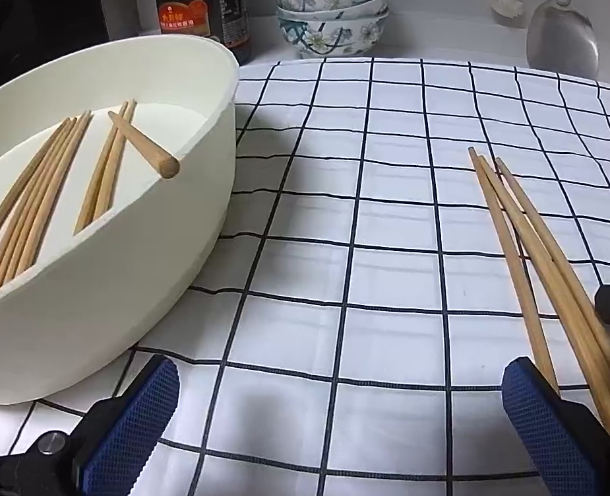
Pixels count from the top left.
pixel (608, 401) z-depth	128mm
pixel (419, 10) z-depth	417mm
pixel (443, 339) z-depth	168mm
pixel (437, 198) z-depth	234mm
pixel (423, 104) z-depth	315mm
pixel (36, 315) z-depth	110mm
